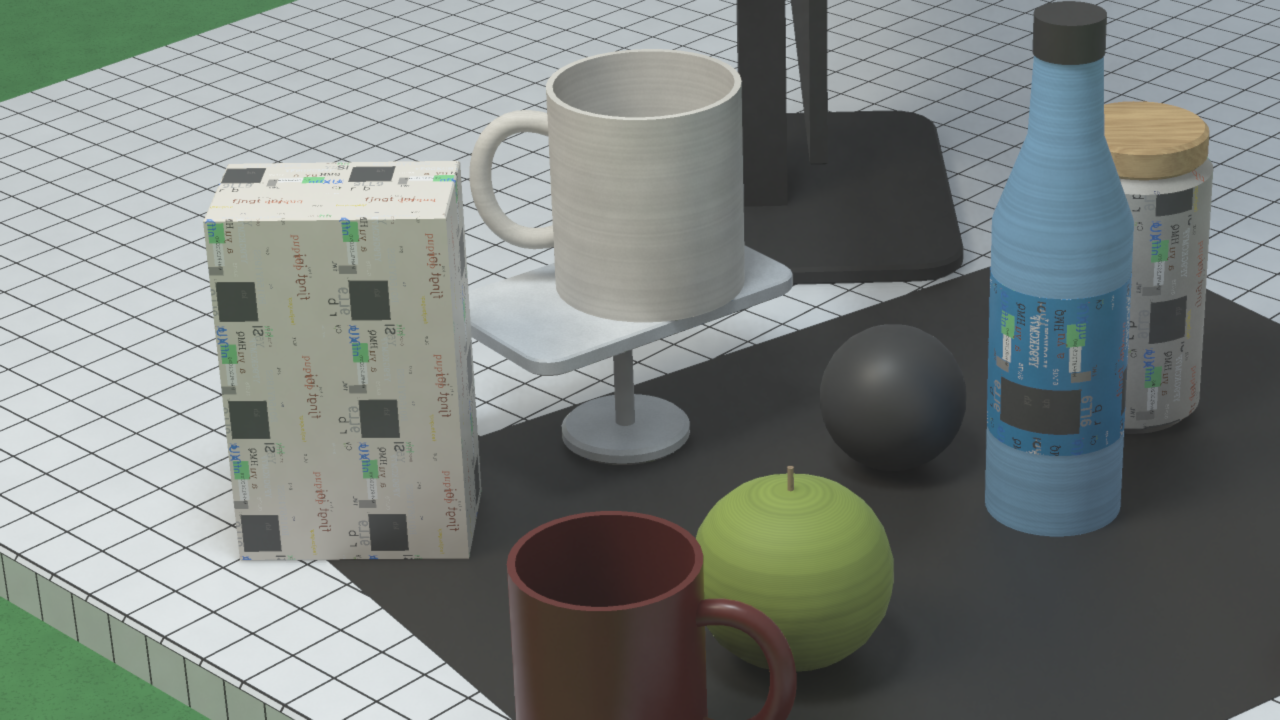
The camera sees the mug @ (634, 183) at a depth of 1.26 meters.
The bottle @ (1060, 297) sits 1.21 meters from the camera.
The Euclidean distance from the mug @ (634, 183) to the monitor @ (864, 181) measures 0.36 meters.
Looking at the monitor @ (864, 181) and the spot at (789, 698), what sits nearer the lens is the spot at (789, 698).
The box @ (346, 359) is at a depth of 1.22 meters.
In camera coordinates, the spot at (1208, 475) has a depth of 1.31 meters.
